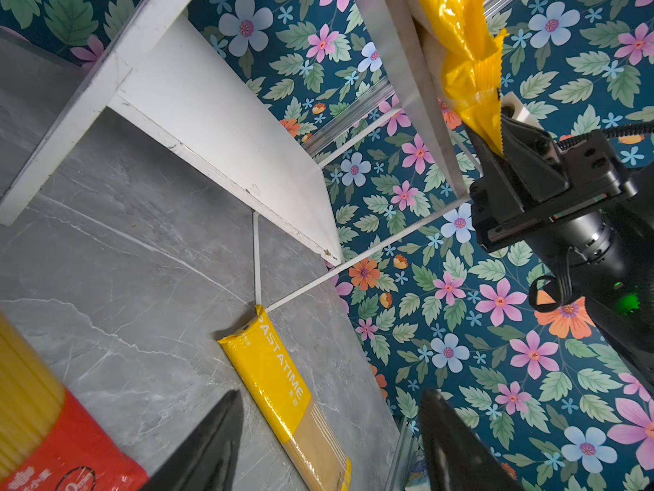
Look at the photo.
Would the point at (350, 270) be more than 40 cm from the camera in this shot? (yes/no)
Yes
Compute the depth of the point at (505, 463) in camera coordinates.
Estimated at 60.8 cm.
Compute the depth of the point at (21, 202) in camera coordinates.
It's about 21.6 cm away.
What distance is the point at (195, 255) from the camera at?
38.3 cm from the camera.
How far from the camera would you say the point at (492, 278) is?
That's 62.1 cm.
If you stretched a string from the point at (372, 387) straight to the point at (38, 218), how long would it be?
Around 62.4 cm.
